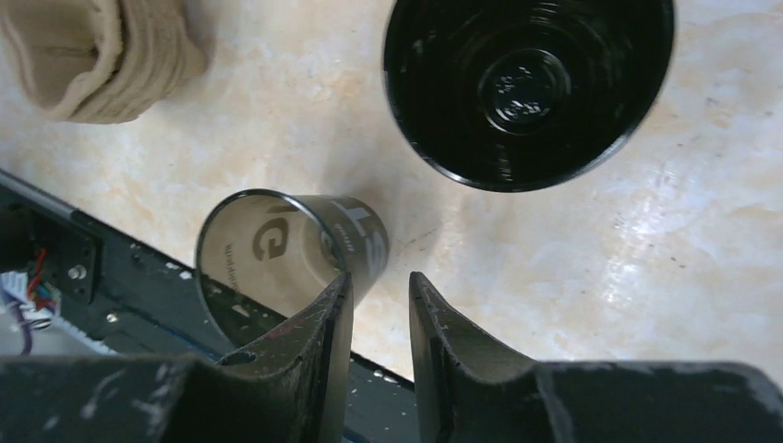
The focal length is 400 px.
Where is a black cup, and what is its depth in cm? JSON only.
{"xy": [525, 78], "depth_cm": 21.0}
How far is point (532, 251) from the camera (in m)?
0.24
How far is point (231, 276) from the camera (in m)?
0.21
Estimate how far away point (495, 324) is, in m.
0.25
